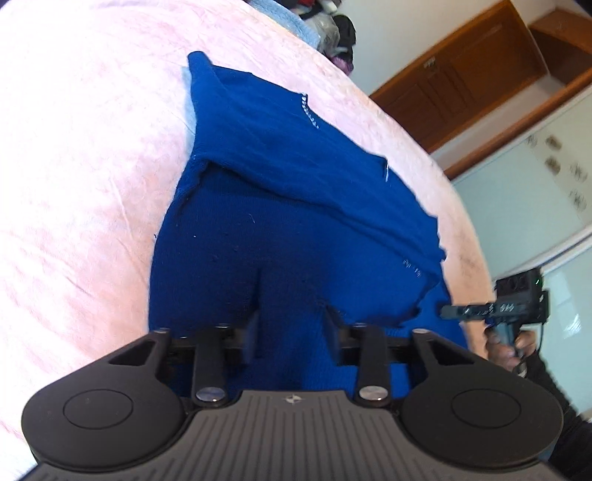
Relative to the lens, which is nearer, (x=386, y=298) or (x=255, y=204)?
(x=255, y=204)

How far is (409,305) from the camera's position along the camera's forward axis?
304 millimetres

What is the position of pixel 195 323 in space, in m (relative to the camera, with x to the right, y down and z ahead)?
(-0.054, 0.043, 0.143)

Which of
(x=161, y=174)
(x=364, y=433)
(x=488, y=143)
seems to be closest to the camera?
(x=364, y=433)

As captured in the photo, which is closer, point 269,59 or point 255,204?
point 255,204

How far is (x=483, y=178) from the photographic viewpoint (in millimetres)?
1270

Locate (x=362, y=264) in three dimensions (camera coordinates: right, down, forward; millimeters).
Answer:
(72, 19, 279)

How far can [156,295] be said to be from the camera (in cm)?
13.6

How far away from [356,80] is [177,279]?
2447 mm

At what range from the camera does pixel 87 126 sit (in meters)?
0.139

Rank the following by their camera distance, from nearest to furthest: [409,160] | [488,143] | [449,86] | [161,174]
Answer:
[161,174], [409,160], [488,143], [449,86]

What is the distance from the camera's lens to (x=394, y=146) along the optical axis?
0.600 meters

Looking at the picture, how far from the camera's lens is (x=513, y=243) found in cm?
99.2

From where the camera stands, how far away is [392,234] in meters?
0.345

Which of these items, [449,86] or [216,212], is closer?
[216,212]

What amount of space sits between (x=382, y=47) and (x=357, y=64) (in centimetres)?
27.3

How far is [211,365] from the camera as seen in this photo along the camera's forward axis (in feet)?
0.239

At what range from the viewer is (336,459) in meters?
0.039

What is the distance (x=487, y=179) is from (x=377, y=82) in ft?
4.396

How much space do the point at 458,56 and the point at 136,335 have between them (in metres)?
2.667

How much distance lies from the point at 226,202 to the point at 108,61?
183mm

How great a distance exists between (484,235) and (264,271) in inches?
54.69

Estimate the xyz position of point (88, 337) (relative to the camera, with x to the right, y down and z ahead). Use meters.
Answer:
(-0.099, 0.044, 0.102)
